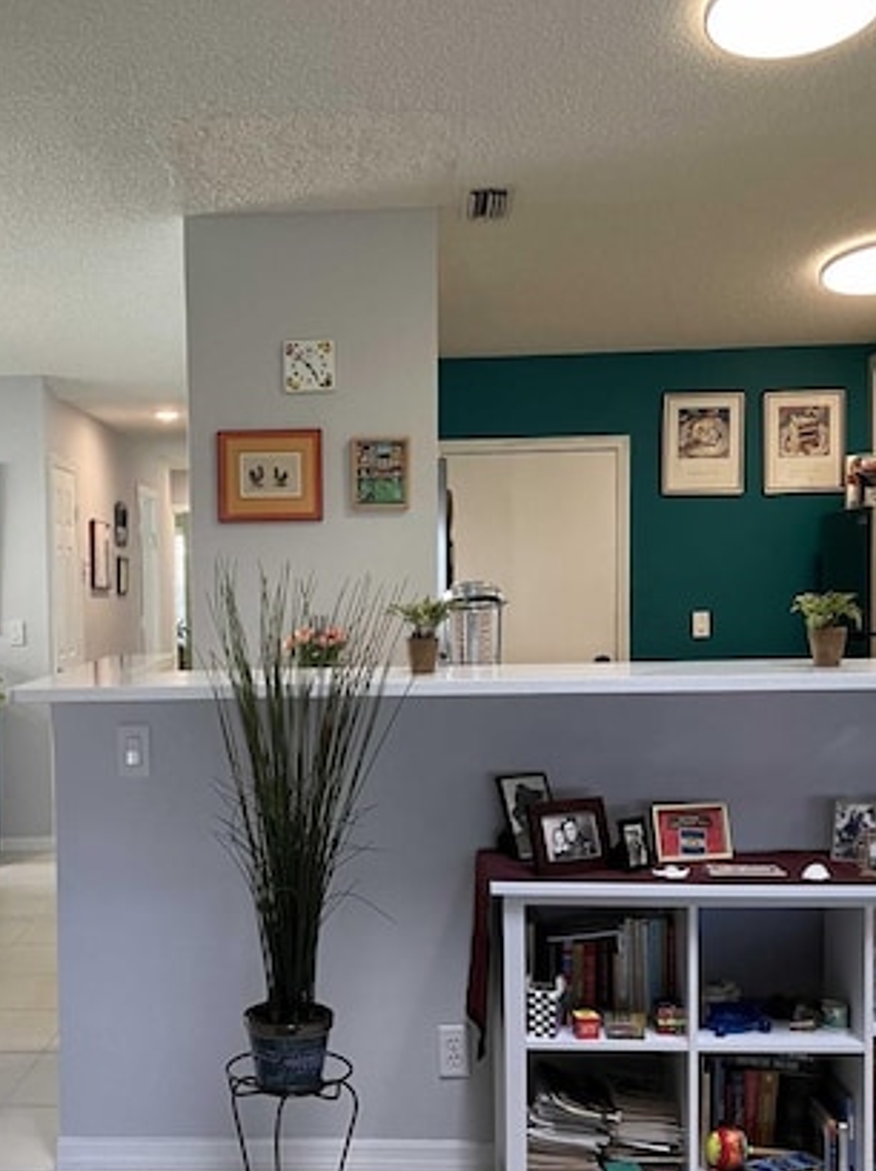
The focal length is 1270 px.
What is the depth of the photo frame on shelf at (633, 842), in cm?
259.8
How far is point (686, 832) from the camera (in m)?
2.635
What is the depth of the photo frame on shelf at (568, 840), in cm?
260.9
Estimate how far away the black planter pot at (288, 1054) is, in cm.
246.5
